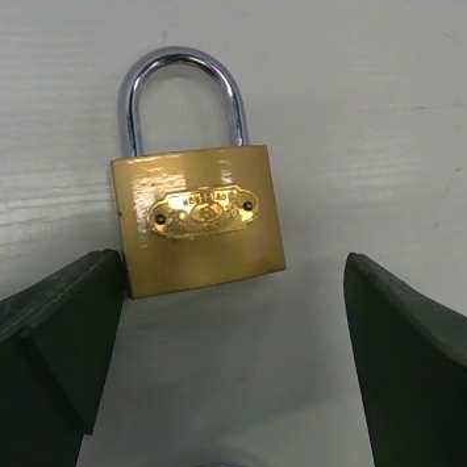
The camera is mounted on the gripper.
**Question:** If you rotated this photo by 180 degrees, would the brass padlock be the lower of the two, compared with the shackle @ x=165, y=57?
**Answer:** No

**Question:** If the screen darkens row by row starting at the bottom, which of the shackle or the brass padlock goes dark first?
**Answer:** The brass padlock

